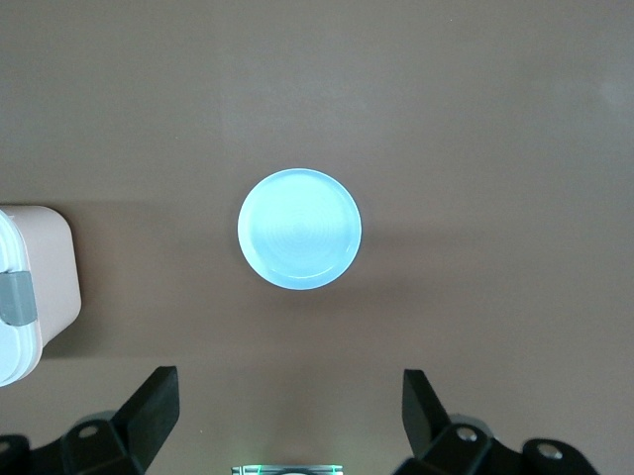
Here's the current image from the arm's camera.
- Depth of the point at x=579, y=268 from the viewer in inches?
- roughly 23.9 inches
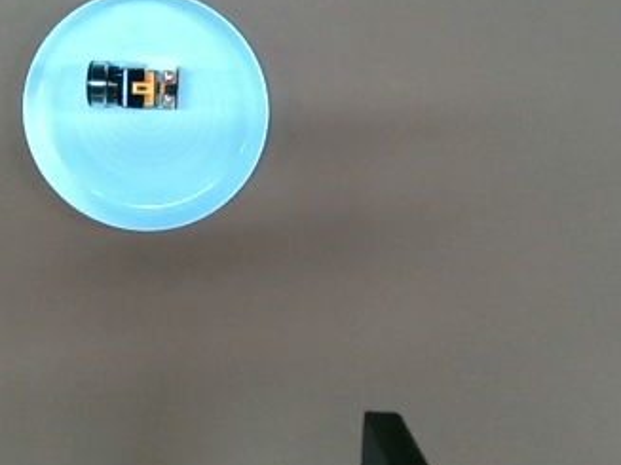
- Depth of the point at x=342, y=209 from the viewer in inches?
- roughly 24.0 inches
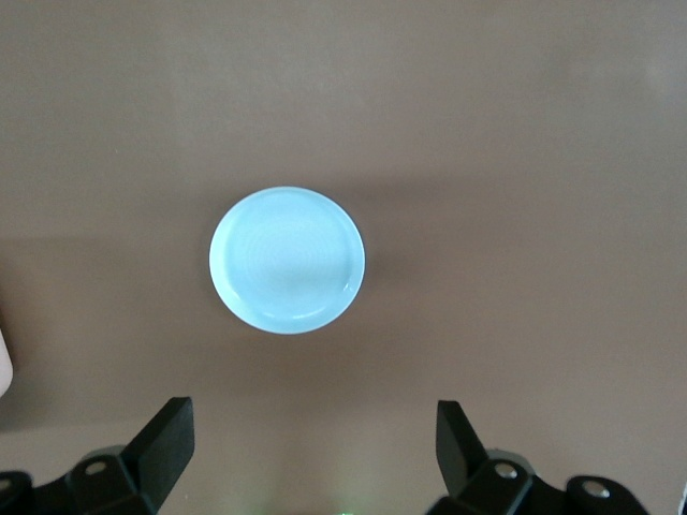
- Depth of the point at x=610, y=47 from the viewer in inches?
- roughly 19.0 inches
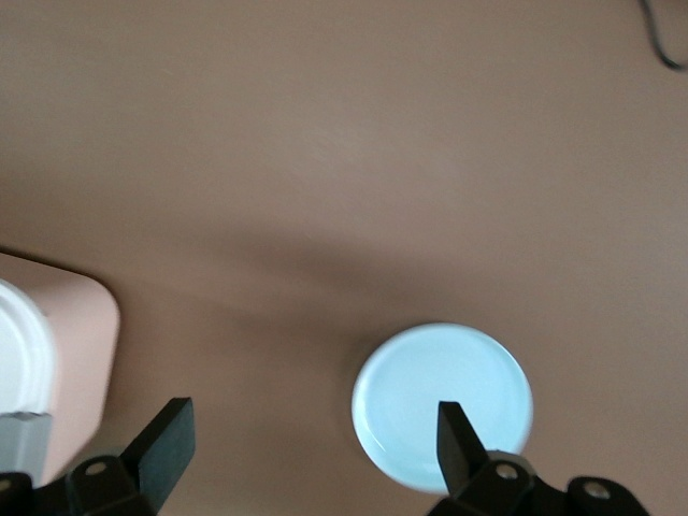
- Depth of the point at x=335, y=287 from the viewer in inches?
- roughly 17.3 inches
